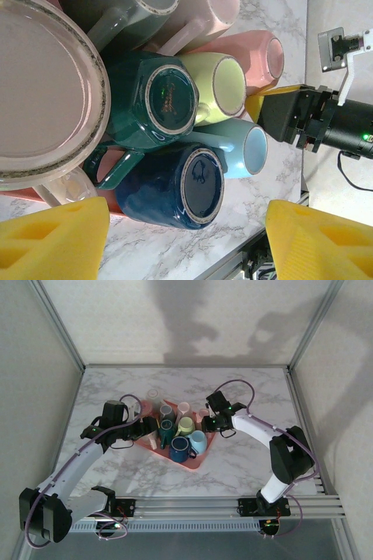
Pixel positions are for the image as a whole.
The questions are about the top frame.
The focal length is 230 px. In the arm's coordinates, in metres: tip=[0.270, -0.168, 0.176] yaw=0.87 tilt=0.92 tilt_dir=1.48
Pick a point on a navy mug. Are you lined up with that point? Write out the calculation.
Navy mug: pixel (169, 192)
Where the gripper would land, going straight down: (125, 188)
Offset right in the image ≈ 0.060 m
Offset up in the image ≈ -0.020 m
Image right, in the arm's axes = (cos(yaw), sin(yaw)) = (cos(0.87), sin(0.87)) = (0.645, 0.764)
Image up, in the arm's axes = (-sin(yaw), cos(yaw)) = (-0.764, 0.645)
Move = offset right * image right + offset up * image up = 0.060 * (0.645, 0.764) + (-0.020) * (-0.764, 0.645) = (0.054, 0.033) m
Target = tip + move = (0.270, -0.168) + (0.054, 0.033) = (0.324, -0.135) m
Length of the move = sqrt(0.054^2 + 0.033^2) = 0.063 m
Lined up (within 0.02 m)? 0.063 >= 0.02, so no
